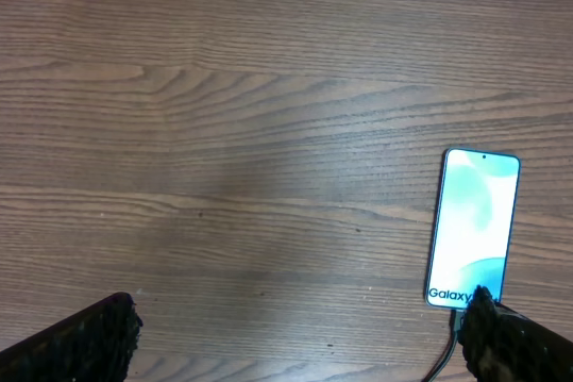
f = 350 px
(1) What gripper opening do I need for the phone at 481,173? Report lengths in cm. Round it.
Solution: About 8 cm
